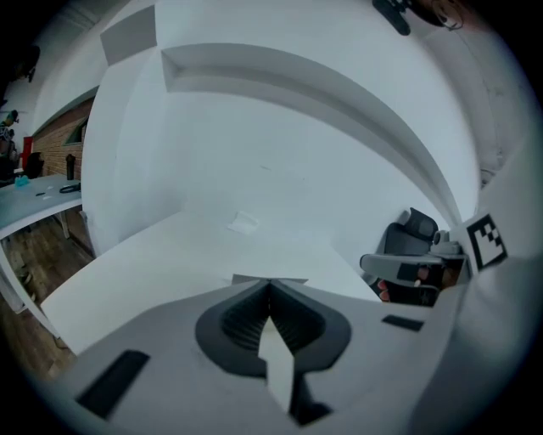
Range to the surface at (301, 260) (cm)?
46.4 centimetres.
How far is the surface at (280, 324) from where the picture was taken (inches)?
3.4 inches.
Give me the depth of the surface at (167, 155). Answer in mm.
463 millimetres.
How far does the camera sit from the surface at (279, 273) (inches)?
14.4 inches.
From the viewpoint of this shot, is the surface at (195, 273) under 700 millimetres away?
Yep.
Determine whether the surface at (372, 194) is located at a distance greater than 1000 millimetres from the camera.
Nope.
